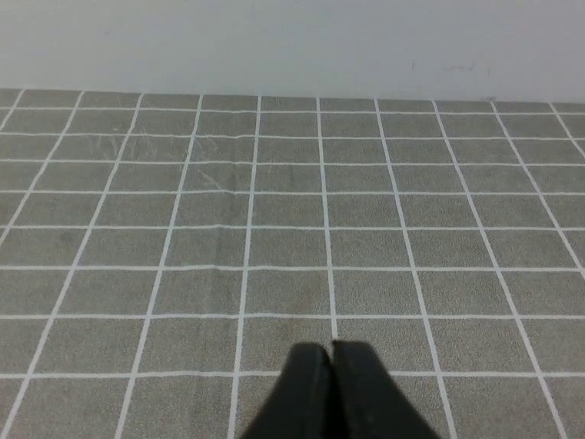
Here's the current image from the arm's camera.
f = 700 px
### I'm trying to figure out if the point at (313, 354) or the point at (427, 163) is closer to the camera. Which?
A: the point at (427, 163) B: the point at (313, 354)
B

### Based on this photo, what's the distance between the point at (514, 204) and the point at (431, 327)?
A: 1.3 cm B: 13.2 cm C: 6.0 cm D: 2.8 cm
B

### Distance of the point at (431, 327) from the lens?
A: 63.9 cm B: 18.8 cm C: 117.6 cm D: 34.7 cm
D

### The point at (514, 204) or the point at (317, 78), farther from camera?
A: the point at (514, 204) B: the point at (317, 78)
B

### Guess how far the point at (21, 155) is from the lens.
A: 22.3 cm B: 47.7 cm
B

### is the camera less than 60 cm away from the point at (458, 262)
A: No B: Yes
B

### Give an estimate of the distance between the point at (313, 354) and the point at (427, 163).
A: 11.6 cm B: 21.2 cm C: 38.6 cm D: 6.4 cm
C

